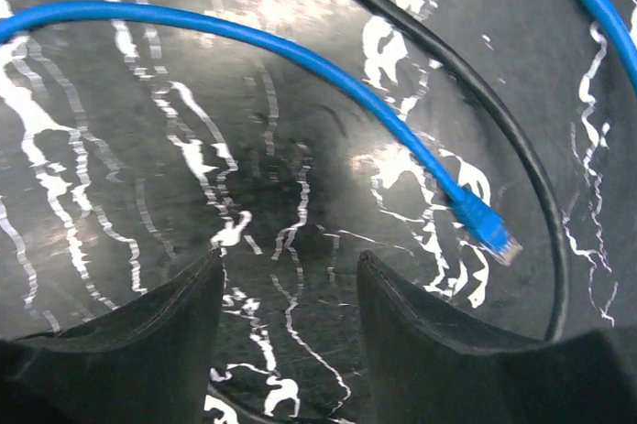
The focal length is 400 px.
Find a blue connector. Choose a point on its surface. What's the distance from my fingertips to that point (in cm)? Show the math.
Where the fingertips would meet: at (273, 255), depth ~ 14.9 cm
Blue connector: at (481, 220), depth ~ 17.8 cm
Forward = object depth - fingertip depth = 17.8 - 14.9 = 2.9 cm
Right of the fingertips ~ 9.2 cm
Down from the fingertips ~ -1.2 cm
Straight-line distance = sqrt(forward**2 + right**2 + down**2) = sqrt(2.9**2 + 9.2**2 + (-1.2)**2) = 9.7 cm
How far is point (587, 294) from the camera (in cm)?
20.5
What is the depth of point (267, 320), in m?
0.205
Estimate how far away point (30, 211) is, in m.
0.181
